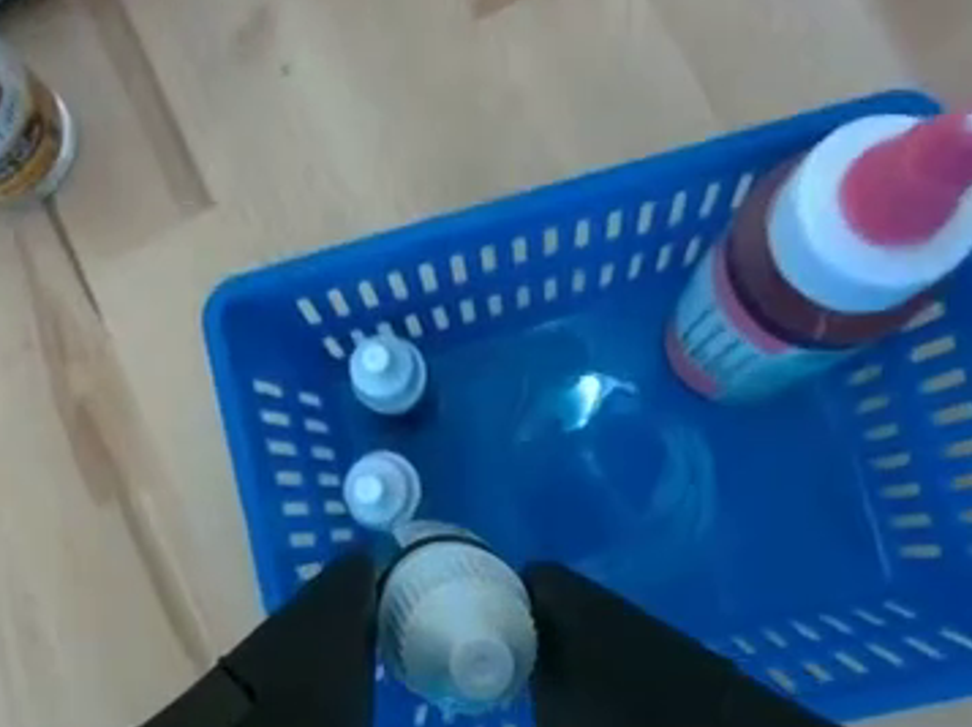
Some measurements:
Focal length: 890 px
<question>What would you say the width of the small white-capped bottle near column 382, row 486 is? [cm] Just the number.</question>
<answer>1.7</answer>
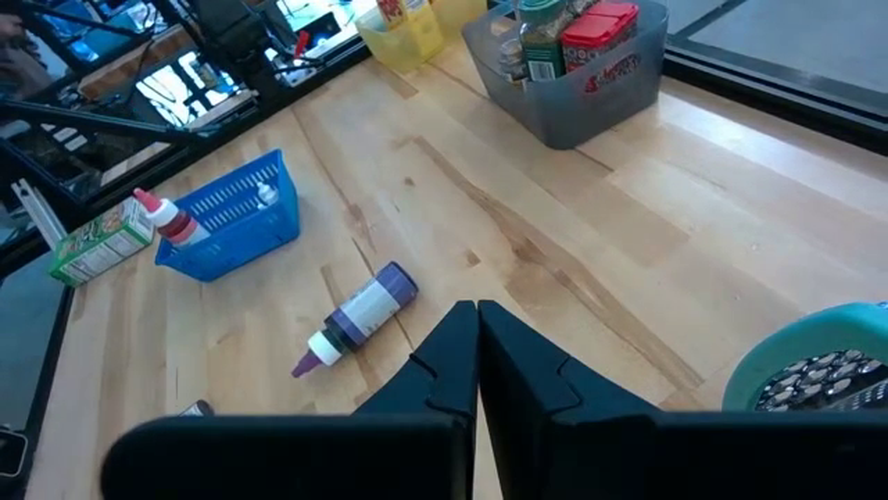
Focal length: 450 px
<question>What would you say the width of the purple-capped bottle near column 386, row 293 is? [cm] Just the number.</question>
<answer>3.4</answer>
